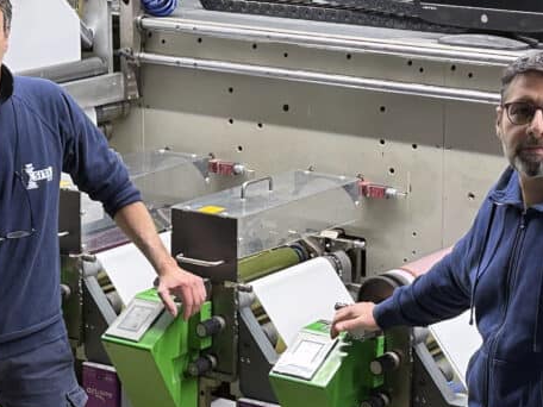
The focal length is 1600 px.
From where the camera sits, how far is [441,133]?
455 centimetres

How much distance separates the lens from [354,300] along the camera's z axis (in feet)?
14.4

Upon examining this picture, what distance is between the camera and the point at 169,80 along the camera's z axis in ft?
16.8

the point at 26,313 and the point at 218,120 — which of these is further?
the point at 218,120

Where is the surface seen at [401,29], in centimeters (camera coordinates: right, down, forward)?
(39, -52, 473)

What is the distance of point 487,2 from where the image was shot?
437 centimetres

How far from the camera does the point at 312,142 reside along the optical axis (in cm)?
483

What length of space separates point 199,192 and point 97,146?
4.58 feet

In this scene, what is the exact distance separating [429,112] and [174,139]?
3.19 feet

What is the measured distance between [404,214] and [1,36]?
5.41 feet

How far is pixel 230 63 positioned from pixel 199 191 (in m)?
0.43

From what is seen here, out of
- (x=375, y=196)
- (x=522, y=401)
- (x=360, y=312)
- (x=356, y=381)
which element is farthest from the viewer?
(x=375, y=196)

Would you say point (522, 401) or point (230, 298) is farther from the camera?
point (230, 298)

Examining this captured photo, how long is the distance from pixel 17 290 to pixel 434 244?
61.3 inches

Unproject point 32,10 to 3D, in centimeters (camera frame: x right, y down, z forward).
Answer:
(-69, -56, 461)

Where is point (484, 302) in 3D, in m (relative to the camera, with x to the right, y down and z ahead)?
(0.38, 0.18, 2.81)

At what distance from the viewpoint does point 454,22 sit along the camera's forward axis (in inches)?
176

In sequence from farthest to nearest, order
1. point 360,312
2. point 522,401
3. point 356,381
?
1. point 356,381
2. point 360,312
3. point 522,401

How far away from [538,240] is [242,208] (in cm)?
182

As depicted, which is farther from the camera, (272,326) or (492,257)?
(272,326)

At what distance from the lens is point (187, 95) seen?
5096 mm

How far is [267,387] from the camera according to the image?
417cm

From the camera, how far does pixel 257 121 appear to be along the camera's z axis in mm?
4947
